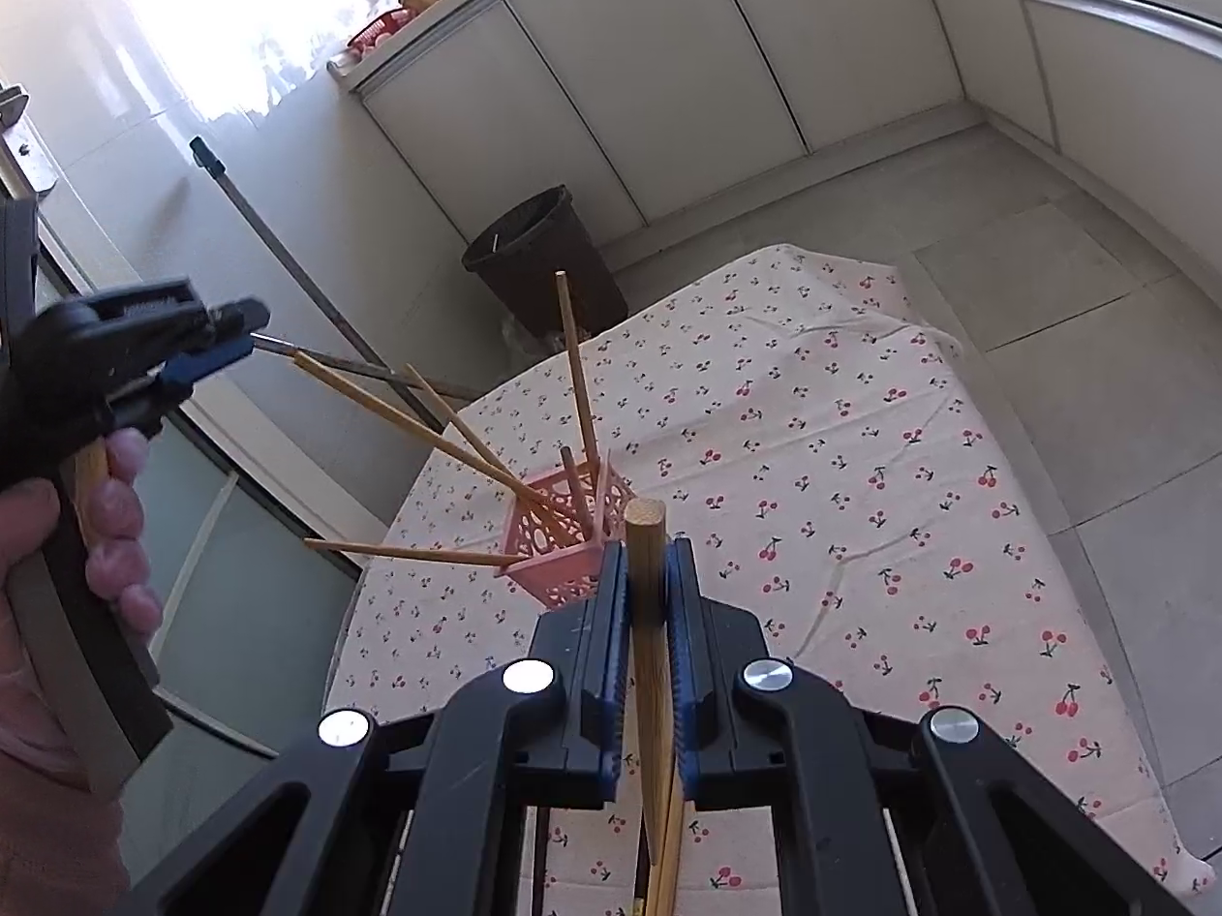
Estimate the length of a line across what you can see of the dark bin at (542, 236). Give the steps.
Actual span ≈ 21.4 cm
Edges: (500, 299), (596, 248)
Span in pixels = √((596 - 500)² + (299 - 248)²) = 109 px
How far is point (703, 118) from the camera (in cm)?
114.2
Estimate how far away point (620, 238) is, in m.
1.348
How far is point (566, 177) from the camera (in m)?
1.239
